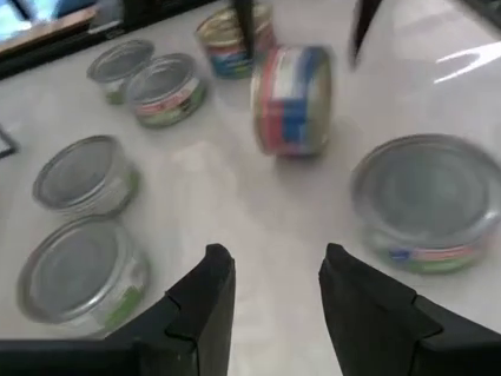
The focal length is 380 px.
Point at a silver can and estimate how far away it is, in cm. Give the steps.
Position in the image: (84, 277)
Opposite edges: (43, 322), (128, 237)
Span in the image = √((128 - 43)² + (322 - 237)²) = 120 px
True span ≈ 7.5 cm
Distance from the camera = focal length × true span / span in the image = 380 × 7.5 / 120 = 23.8 cm
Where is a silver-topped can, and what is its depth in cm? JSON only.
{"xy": [123, 60], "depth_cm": 44.9}
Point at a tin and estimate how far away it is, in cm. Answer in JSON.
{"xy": [432, 189], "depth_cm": 22.0}
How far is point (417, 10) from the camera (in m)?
0.404
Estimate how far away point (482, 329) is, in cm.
6.2
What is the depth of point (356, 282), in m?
0.080
